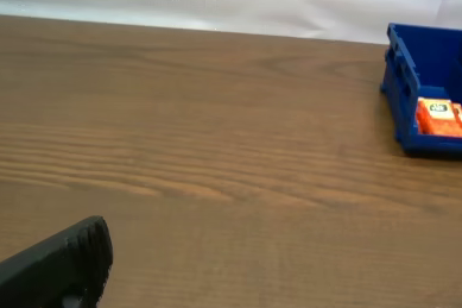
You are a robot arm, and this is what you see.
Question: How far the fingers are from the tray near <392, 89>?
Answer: about 367 millimeters

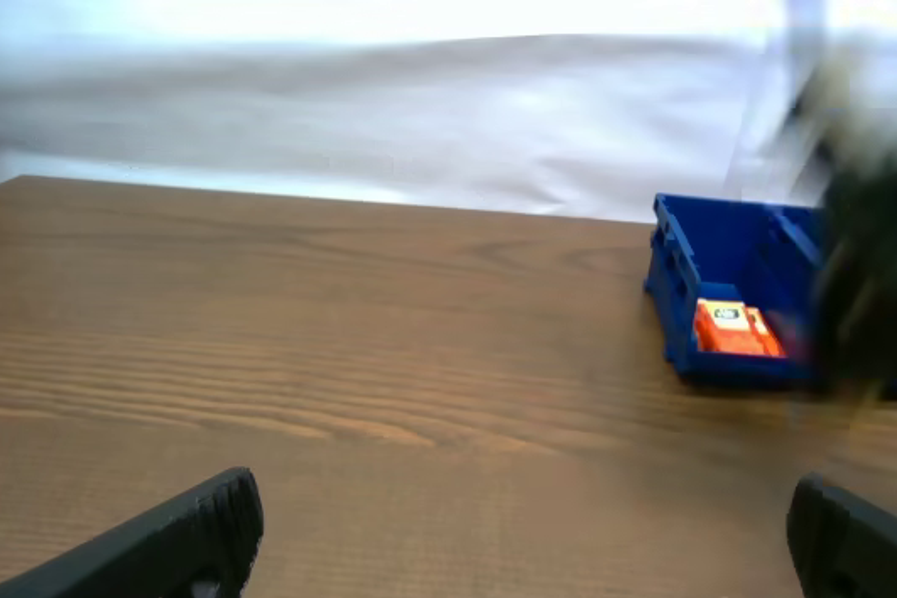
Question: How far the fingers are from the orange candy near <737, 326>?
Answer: about 338 millimeters

